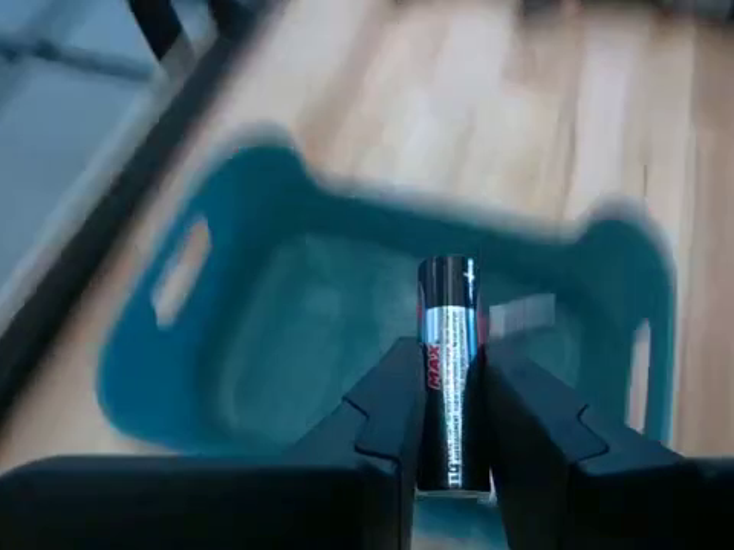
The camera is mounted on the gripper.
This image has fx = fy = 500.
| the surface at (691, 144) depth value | 31 cm |
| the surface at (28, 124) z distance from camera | 152 cm |
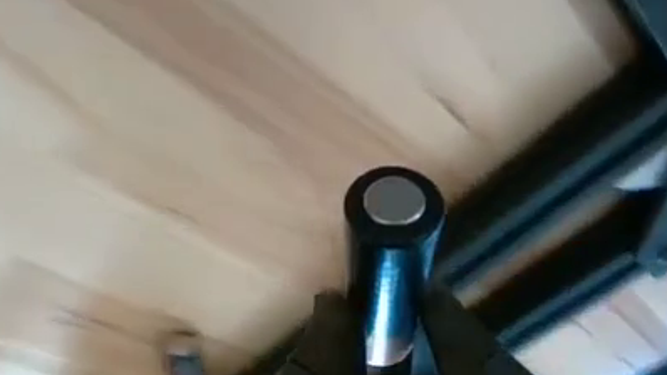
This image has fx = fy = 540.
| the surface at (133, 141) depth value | 16 cm |
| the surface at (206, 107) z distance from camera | 16 cm |
